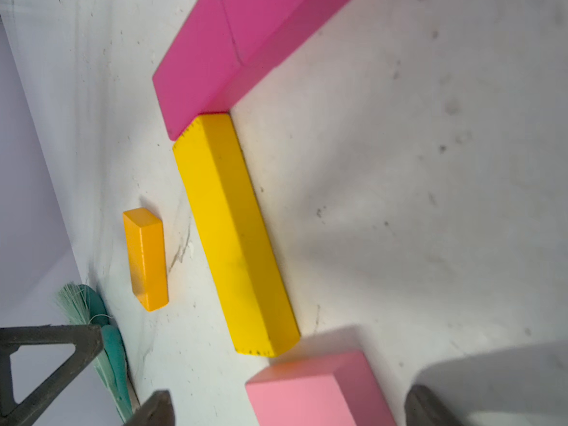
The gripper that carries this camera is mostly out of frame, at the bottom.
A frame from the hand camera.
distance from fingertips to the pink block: 2.1 cm.
